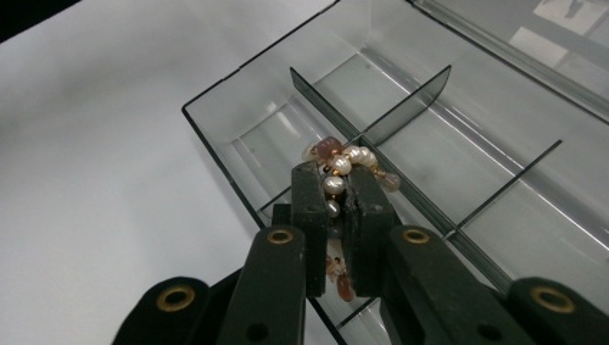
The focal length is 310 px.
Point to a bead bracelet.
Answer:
(343, 163)

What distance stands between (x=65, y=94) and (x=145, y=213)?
5.57 inches

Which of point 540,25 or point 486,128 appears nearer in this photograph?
point 486,128

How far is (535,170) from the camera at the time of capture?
149mm

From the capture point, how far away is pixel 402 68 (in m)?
0.19

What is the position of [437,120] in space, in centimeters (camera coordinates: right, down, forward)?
(7.3, -2.8, 17.0)

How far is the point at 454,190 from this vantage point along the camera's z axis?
0.15 meters

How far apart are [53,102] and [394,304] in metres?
0.29

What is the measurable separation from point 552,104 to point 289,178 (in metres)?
0.14

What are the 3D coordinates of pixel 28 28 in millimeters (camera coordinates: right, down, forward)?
(-264, -138, 298)

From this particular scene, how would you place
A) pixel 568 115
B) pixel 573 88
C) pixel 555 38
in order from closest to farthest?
1. pixel 573 88
2. pixel 568 115
3. pixel 555 38

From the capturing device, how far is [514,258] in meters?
0.14

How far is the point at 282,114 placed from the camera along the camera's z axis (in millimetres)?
192

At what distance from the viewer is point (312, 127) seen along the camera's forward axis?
0.18 m

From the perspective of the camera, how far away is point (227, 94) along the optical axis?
6.40 inches

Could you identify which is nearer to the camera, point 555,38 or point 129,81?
point 555,38

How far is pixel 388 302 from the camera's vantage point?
7.3 centimetres

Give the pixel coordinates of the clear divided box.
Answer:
(467, 158)

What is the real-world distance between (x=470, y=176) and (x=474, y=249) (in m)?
0.04
